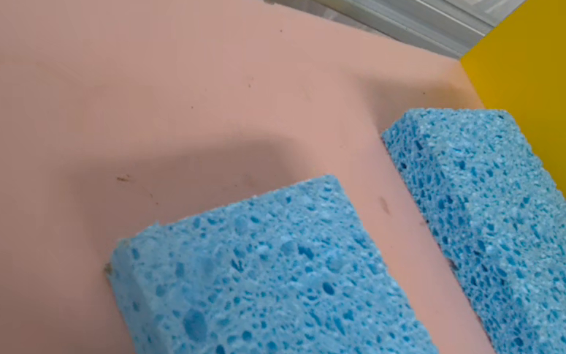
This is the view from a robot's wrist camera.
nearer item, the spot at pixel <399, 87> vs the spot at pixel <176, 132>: The spot at pixel <176, 132>
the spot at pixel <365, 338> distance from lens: 117 mm
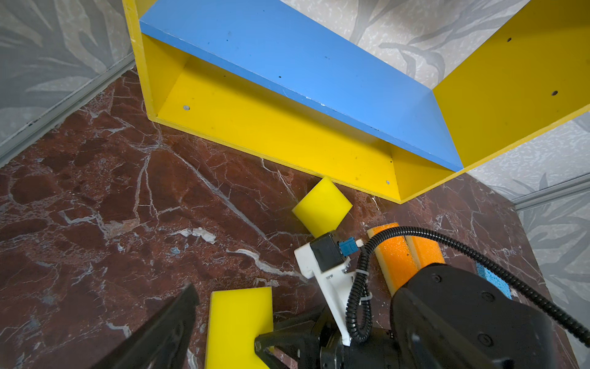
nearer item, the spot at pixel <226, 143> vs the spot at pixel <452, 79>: The spot at pixel <226, 143>
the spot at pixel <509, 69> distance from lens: 327 mm
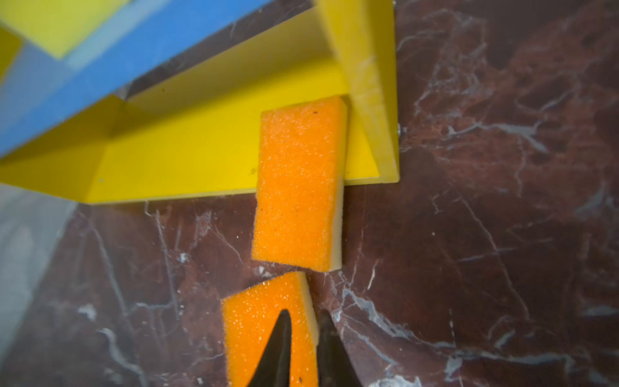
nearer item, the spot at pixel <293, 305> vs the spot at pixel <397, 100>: The spot at pixel <293, 305>
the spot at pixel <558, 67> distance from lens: 136 mm
